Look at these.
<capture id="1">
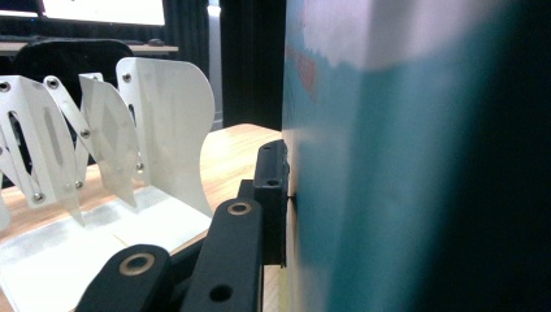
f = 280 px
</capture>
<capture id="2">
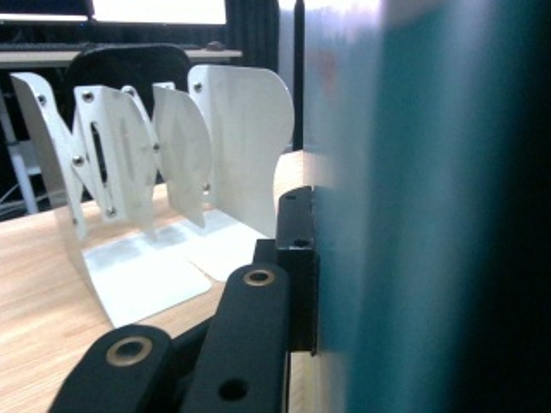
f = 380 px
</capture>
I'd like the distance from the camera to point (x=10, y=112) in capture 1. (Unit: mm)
Around 262 mm

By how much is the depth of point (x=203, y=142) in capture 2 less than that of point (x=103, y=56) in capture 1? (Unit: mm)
741 mm

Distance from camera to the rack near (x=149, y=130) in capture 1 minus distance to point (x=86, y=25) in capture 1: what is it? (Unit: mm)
Around -1148 mm

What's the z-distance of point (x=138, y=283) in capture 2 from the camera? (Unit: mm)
Around 333 mm

